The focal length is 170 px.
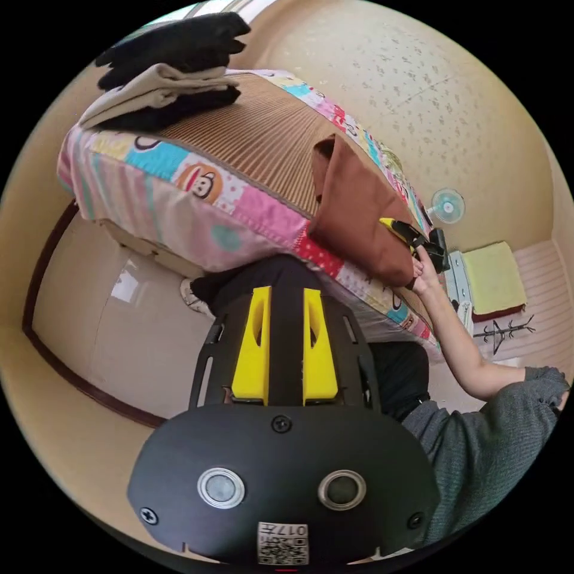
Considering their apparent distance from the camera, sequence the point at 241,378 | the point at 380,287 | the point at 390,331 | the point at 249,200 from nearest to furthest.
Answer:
the point at 241,378 → the point at 249,200 → the point at 380,287 → the point at 390,331

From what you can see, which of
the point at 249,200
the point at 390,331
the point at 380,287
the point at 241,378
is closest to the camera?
the point at 241,378

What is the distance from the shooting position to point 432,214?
131.5cm

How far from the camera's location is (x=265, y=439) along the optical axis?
41 mm

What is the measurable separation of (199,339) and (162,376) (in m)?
0.251

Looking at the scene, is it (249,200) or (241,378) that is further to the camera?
(249,200)

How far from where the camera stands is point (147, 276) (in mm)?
601

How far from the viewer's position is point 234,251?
316 mm

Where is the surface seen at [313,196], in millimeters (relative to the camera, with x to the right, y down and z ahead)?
(49, -198, 310)

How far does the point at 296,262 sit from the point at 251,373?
25.6 cm

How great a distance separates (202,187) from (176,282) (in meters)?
0.615

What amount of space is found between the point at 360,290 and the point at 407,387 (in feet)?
1.413

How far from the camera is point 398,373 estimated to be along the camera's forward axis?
50.8cm

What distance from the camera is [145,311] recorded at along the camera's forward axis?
580 millimetres

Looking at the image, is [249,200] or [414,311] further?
[414,311]

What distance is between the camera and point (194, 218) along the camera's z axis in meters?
0.248

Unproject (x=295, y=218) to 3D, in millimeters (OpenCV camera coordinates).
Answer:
(10, -128, 272)

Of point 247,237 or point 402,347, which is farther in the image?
point 402,347

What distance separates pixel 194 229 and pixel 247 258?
12.0 centimetres

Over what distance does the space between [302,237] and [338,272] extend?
0.348ft

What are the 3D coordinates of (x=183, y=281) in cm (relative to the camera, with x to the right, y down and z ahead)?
(-47.6, -5.2, 67.2)

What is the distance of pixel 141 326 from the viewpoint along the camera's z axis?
0.560 m

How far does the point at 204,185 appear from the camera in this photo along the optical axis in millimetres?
207
